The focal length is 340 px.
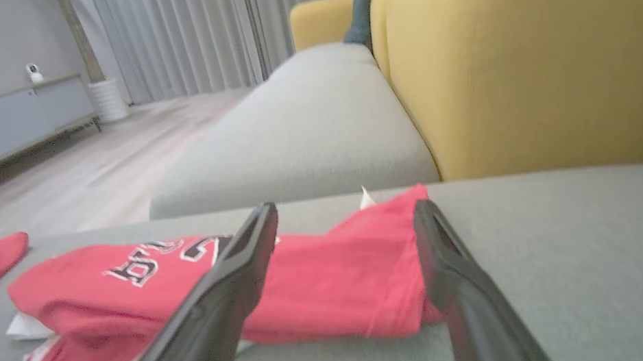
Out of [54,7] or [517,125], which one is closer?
[517,125]

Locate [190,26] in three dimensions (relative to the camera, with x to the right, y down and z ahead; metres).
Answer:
(-1.334, -1.583, 3.537)

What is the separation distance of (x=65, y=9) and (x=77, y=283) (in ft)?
11.75

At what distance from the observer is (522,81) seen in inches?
17.39

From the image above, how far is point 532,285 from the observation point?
236mm

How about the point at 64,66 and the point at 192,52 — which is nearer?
the point at 64,66

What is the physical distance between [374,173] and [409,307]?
0.40 meters

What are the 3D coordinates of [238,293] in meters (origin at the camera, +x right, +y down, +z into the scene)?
(-0.020, 0.028, 0.085)

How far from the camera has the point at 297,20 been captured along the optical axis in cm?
264.2

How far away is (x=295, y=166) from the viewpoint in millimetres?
618

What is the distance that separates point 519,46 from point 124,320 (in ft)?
1.69

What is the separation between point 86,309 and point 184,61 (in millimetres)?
3934

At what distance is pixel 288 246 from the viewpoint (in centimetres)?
24.3

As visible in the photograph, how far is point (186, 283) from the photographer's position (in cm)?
23.8

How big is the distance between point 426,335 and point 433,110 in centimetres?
48.5

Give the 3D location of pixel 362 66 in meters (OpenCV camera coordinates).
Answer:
(0.175, -0.477, 1.413)

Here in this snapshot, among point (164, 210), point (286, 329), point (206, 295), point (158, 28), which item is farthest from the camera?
point (158, 28)

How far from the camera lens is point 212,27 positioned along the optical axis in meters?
3.51

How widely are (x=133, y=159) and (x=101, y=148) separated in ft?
1.90

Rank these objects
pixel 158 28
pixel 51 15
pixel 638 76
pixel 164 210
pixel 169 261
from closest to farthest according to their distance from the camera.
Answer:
pixel 169 261, pixel 638 76, pixel 164 210, pixel 51 15, pixel 158 28

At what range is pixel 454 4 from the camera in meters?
0.46

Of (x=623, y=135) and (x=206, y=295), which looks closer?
(x=206, y=295)

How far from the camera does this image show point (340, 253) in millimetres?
235
